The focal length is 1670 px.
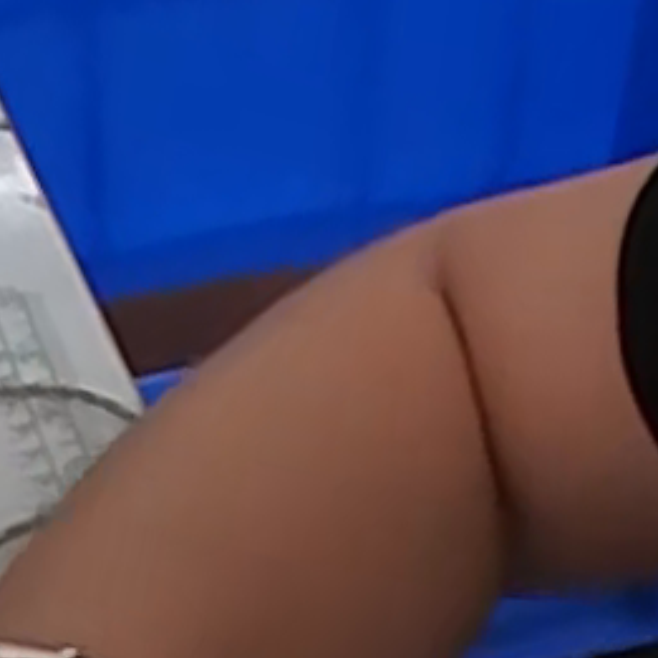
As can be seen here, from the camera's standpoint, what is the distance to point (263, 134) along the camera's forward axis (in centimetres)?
99.4

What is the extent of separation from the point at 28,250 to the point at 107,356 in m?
0.053

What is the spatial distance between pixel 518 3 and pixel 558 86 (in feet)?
0.396

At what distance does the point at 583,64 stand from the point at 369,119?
14.1cm

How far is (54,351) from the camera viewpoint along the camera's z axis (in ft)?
1.421

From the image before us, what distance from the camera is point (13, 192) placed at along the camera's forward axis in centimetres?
48.6

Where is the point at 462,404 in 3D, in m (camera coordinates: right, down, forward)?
(0.025, 0.014, 0.321)

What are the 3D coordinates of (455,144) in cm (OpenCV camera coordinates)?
(8.0, -11.8, 110.7)

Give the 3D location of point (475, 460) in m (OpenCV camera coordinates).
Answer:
(0.027, 0.025, 0.318)

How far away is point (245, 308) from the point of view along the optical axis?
0.873m

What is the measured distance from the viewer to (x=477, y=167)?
1141 millimetres

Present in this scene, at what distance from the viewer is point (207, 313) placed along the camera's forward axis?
34.44 inches

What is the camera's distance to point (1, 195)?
1.595ft

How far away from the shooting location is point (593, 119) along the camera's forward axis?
113.3 cm

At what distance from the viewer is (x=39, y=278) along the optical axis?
45.2 centimetres
